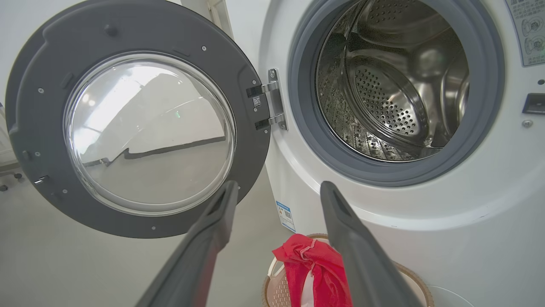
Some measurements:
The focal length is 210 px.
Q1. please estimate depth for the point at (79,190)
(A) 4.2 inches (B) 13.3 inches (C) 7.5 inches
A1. B

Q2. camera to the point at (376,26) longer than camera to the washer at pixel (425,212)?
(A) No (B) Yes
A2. B

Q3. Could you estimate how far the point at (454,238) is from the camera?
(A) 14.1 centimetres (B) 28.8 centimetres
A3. B

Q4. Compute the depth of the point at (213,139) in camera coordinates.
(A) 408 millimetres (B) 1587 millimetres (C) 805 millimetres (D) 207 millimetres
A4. A

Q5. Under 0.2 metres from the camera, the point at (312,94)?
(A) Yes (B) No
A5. B

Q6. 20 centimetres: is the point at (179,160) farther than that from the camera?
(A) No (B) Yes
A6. B

